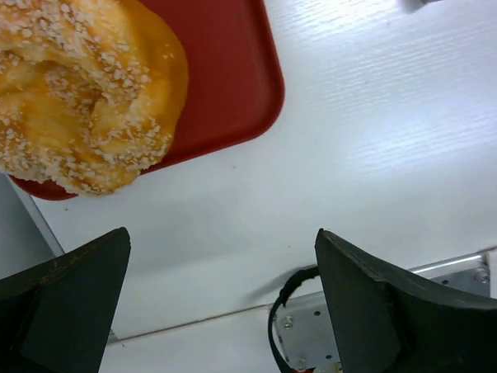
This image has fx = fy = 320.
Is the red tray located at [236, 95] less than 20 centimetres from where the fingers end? yes
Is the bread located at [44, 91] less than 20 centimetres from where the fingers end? yes
